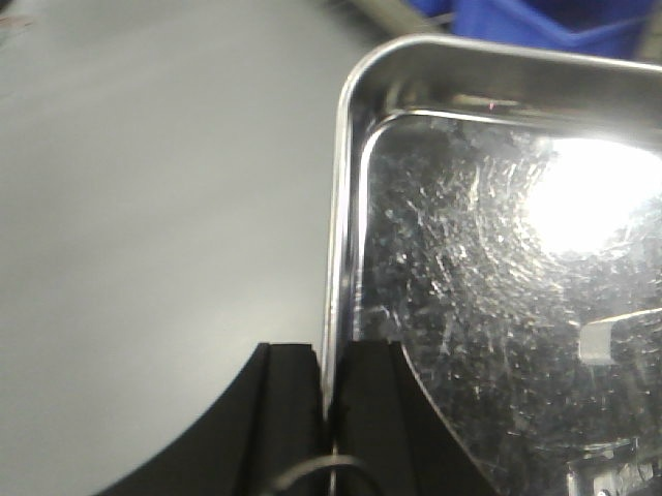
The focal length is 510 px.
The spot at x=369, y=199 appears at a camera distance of 15.8 cm.
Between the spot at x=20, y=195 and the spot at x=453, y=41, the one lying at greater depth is the spot at x=20, y=195.
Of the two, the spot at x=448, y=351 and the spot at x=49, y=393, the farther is the spot at x=49, y=393.
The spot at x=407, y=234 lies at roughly 14.7 cm from the camera.
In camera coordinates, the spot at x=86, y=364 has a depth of 123.3 cm.
